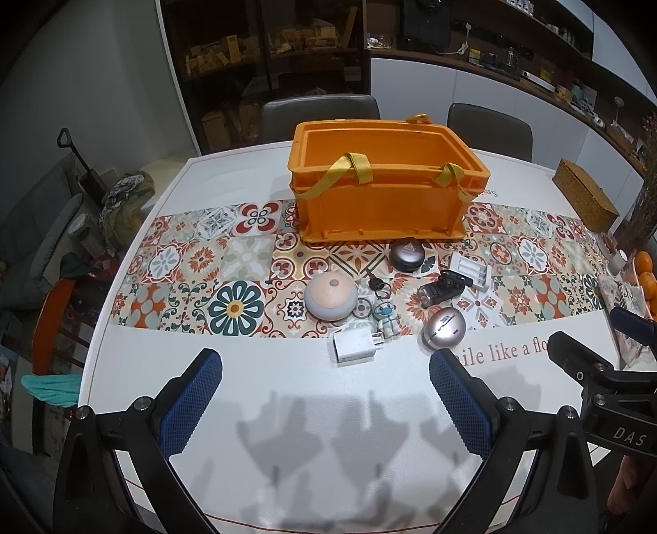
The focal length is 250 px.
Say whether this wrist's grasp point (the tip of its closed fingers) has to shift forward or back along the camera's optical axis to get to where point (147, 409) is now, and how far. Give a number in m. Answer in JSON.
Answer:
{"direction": "back", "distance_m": 0.069}

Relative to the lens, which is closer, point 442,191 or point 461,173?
point 461,173

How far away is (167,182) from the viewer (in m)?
1.100

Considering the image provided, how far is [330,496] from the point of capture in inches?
8.30

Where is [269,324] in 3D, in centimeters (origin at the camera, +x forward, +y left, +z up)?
(34.2, 7.8, -6.2)

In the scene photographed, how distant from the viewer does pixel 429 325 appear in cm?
30.1

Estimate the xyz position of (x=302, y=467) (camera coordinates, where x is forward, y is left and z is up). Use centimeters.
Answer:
(23.3, 2.6, -21.8)

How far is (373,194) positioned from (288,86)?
125.3 centimetres

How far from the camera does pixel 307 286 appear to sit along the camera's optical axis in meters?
0.343

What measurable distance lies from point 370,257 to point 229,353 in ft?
0.843

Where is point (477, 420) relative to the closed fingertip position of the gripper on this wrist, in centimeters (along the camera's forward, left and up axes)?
(-6.7, -5.1, -1.2)

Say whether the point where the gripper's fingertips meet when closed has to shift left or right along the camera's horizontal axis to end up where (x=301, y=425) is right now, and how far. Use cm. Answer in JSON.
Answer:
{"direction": "left", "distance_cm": 2.9}

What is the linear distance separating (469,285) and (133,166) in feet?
6.853

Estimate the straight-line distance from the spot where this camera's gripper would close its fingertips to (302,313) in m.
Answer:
0.220

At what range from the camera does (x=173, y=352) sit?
1.049 feet

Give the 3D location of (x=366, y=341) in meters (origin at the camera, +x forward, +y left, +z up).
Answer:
(0.295, -0.049, -0.075)

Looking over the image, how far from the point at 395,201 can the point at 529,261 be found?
30.7cm

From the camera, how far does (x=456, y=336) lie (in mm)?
286

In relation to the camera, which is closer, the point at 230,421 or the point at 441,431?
the point at 441,431

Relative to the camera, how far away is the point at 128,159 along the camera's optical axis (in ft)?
4.164

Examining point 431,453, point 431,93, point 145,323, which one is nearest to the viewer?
point 431,453

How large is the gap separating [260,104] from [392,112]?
631 mm

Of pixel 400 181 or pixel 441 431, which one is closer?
pixel 441 431

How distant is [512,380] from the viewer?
263 mm

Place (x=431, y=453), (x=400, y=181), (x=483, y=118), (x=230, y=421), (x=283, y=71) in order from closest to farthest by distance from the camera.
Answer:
1. (x=431, y=453)
2. (x=230, y=421)
3. (x=400, y=181)
4. (x=483, y=118)
5. (x=283, y=71)

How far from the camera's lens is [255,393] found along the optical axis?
28.7 centimetres

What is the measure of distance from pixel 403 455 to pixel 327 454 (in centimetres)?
9.0
